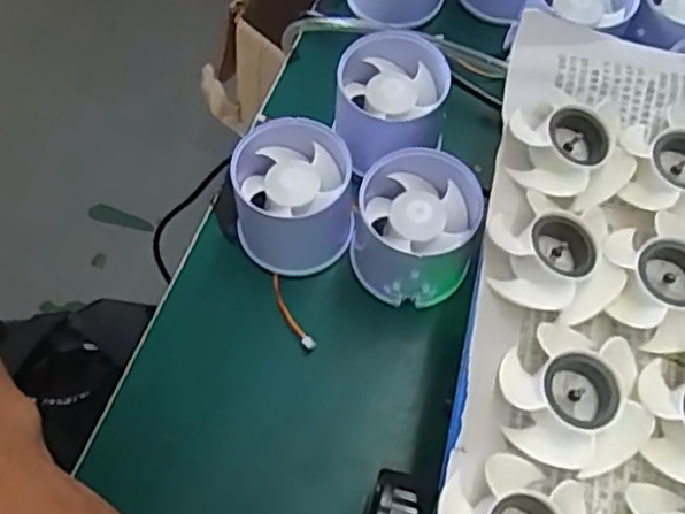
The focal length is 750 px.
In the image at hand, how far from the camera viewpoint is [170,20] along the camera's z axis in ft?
6.585

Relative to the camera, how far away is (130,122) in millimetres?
2178

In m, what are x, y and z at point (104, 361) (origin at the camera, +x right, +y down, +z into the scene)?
(-0.156, 0.067, 0.491)

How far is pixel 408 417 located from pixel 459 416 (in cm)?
9.8

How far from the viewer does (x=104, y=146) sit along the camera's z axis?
2222 mm

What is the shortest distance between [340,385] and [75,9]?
6.634ft

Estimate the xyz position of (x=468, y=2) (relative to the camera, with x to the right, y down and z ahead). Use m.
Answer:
(0.071, -0.146, 0.427)

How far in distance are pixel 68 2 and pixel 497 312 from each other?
2104 millimetres

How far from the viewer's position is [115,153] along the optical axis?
7.287ft

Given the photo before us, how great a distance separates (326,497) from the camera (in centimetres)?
31.4

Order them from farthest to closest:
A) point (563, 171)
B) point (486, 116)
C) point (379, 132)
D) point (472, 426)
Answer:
1. point (486, 116)
2. point (379, 132)
3. point (563, 171)
4. point (472, 426)

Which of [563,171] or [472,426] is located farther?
[563,171]

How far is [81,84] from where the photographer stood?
7.084 feet

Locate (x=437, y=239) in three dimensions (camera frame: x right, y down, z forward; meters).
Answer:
(0.040, -0.008, 0.320)

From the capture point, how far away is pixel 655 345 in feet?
0.807

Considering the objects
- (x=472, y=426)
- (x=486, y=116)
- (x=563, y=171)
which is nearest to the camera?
(x=472, y=426)

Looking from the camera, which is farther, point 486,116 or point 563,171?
point 486,116

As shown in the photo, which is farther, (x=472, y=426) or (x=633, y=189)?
(x=633, y=189)

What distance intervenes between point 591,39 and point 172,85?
6.387 feet

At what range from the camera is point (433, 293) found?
0.343m

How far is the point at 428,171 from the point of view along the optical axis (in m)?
0.332

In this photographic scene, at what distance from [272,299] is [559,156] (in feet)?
0.494

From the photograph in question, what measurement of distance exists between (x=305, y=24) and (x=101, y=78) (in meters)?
1.891
